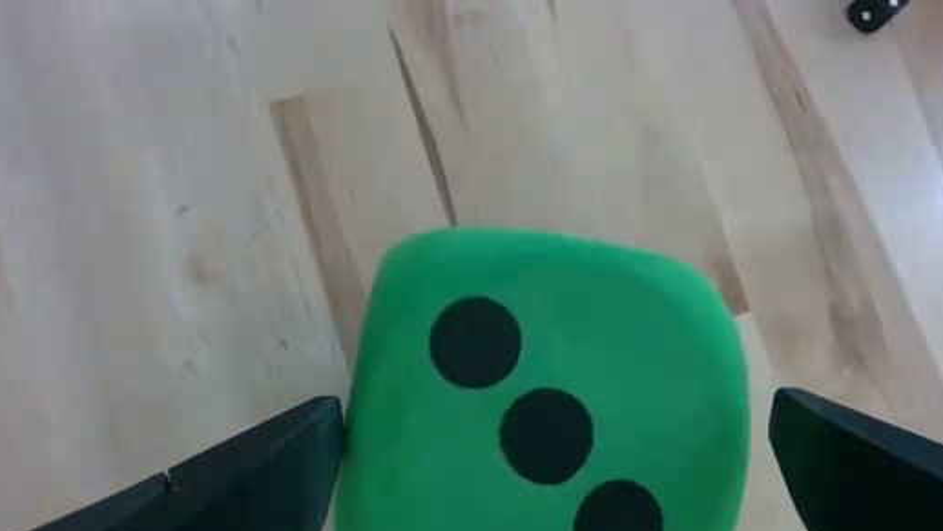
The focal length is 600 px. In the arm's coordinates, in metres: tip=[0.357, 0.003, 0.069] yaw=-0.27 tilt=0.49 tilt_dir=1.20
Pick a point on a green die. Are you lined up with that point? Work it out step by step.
Green die: at (537, 493)
Spot straight below the gripper: (571, 426)
Gap right in the image ~ -0.007 m
Gap up in the image ~ -0.012 m
Image right, in the arm's axes = (cos(yaw), sin(yaw)) = (cos(-0.27), sin(-0.27)) = (0.964, -0.267)
Image up, in the arm's axes = (-sin(yaw), cos(yaw)) = (0.267, 0.964)
Move = gap right * image right + gap up * image up = -0.007 * (0.964, -0.267) + (-0.012) * (0.267, 0.964) = (-0.010, -0.010) m
Goal = tip + move = (0.357, 0.003) + (-0.010, -0.010) = (0.347, -0.007) m
Length of the move = sqrt((-0.010)**2 + (-0.010)**2) = 0.014 m
Lined up (within 0.02 m)? 0.014 < 0.02, so yes
